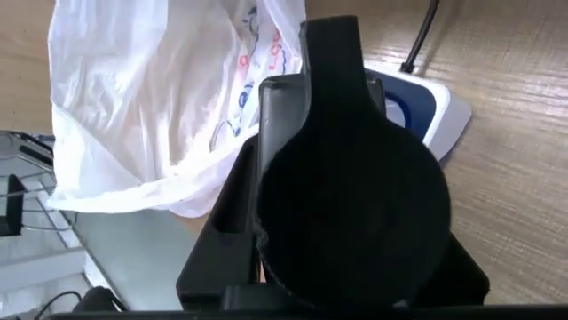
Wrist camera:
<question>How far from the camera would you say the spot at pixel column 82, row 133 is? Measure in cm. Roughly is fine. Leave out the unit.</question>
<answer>33</answer>
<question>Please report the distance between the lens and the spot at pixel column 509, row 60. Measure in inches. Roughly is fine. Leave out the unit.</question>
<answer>6</answer>
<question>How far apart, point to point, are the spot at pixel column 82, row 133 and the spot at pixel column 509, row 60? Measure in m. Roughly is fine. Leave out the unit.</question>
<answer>0.39</answer>
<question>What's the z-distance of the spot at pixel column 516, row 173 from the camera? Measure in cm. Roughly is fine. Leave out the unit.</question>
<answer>15</answer>
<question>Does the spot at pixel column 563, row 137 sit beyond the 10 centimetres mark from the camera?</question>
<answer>yes</answer>
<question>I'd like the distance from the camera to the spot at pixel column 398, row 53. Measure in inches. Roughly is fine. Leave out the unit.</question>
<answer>8</answer>
